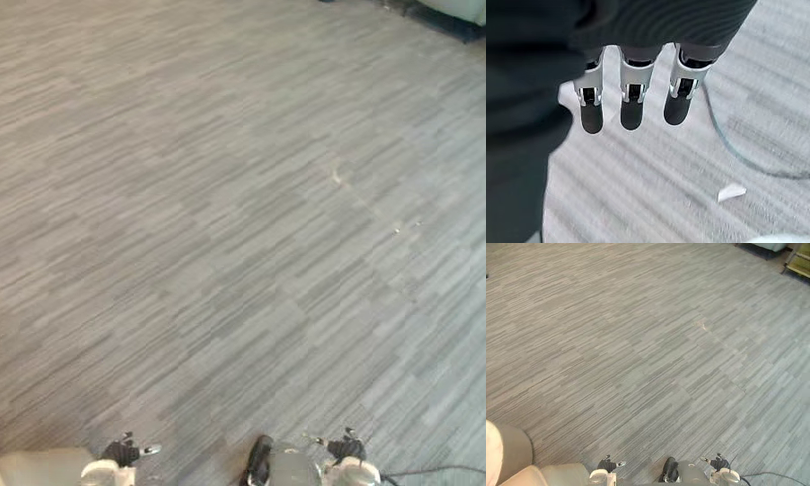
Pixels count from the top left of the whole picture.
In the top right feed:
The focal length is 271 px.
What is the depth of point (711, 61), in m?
0.136
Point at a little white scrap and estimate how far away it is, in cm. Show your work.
Pixel: (732, 192)
Endpoints: (718, 195), (743, 187)
Size in pixels = √((743 − 718)² + (195 − 187)²) = 26 px
Actual size ≈ 4.9 cm
Depth = focal length × actual size / size in pixels = 271 × 4.9 / 26 = 51.1 cm
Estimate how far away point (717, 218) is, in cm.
51.2
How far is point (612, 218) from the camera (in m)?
0.576
